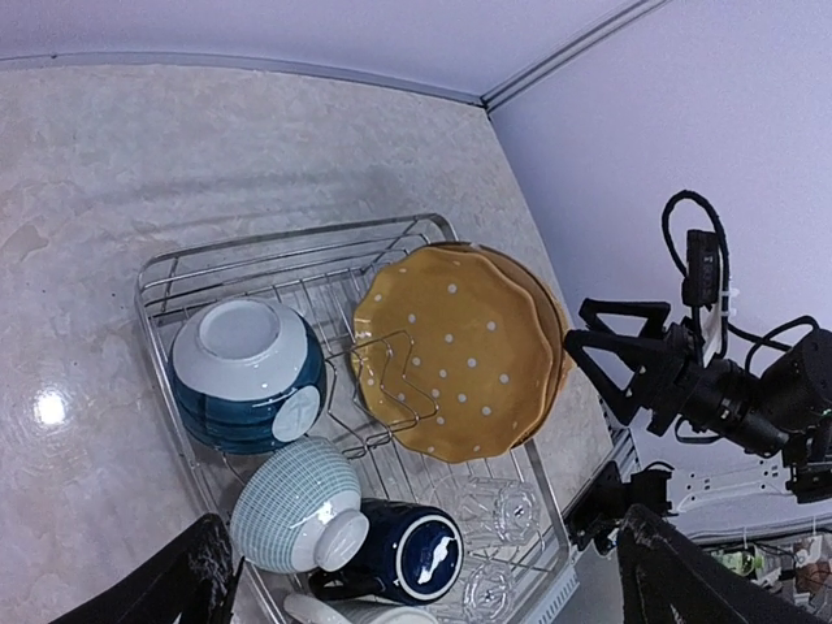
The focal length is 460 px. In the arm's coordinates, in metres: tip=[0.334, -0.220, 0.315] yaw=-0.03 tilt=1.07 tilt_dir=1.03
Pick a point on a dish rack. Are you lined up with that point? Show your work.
Dish rack: pixel (319, 272)
Going straight down, the gripper lands at: (166, 500)
Error right in the image ~ 0.124 m
Error up in the image ~ 0.239 m
Image right, in the arm's axes = (cos(yaw), sin(yaw)) = (cos(-0.03), sin(-0.03)) = (1.000, -0.030)
Image up, in the arm's axes = (-sin(yaw), cos(yaw)) = (0.030, 1.000)
Move = error right * image right + error up * image up = 0.124 * (1.000, -0.030) + 0.239 * (0.030, 1.000) = (0.131, 0.235) m
Target = tip + move = (0.334, -0.220) + (0.131, 0.235) = (0.465, 0.015) m
Length of the move = sqrt(0.131**2 + 0.235**2) = 0.269 m
Lined up (within 0.02 m)? 0.269 >= 0.02, so no
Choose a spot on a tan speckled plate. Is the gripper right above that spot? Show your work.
Tan speckled plate: pixel (477, 358)
Going straight down, the gripper lands at: (166, 500)
Error right in the image ~ 0.216 m
Error up in the image ~ 0.132 m
Image right, in the arm's axes = (cos(yaw), sin(yaw)) = (cos(-0.03), sin(-0.03)) = (1.000, -0.030)
Image up, in the arm's axes = (-sin(yaw), cos(yaw)) = (0.030, 1.000)
Move = error right * image right + error up * image up = 0.216 * (1.000, -0.030) + 0.132 * (0.030, 1.000) = (0.220, 0.126) m
Target = tip + move = (0.334, -0.220) + (0.220, 0.126) = (0.554, -0.094) m
Length of the move = sqrt(0.220**2 + 0.126**2) = 0.254 m
Lined up (within 0.02 m)? 0.254 >= 0.02, so no
